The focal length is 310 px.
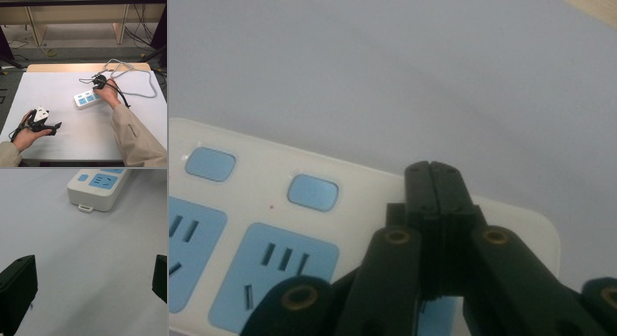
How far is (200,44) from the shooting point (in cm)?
17.6

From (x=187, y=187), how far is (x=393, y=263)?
9.4 centimetres

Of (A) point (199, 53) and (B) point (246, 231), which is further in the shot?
(A) point (199, 53)

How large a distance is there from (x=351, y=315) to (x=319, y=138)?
11.7 cm

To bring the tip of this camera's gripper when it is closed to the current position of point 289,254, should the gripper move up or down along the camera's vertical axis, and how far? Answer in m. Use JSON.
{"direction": "down", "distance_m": 0.023}

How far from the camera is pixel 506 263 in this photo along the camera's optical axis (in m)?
0.061

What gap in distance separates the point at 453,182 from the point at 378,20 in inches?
5.23

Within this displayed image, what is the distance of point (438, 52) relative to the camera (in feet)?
0.572

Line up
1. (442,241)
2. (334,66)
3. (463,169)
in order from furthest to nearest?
(334,66) → (463,169) → (442,241)

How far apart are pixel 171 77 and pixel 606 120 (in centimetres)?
23.6

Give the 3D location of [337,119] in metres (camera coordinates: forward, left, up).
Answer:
(0.159, 0.028, 0.025)

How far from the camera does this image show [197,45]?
0.574 ft

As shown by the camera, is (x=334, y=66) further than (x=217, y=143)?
Yes

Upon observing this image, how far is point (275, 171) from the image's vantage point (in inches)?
4.61

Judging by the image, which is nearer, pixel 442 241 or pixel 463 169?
pixel 442 241

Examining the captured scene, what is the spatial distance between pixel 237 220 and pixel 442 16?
159 millimetres

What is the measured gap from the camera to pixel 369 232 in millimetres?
108

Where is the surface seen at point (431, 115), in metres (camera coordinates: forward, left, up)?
(0.160, -0.020, 0.028)

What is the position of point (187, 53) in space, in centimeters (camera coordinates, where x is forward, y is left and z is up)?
(17.3, 11.5, 6.4)

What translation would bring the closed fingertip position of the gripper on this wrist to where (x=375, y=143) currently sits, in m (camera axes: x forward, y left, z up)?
(0.042, 0.021, 0.019)

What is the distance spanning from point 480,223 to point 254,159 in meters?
0.088

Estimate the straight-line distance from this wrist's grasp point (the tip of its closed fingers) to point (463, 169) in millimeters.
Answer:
44

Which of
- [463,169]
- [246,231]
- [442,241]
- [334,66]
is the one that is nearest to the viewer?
[442,241]

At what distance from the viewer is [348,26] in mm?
180

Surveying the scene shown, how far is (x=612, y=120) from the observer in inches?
6.26

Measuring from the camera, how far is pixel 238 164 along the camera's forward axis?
0.388 ft

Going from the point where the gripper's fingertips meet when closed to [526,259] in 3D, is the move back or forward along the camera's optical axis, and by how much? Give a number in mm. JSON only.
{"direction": "back", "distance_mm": 50}
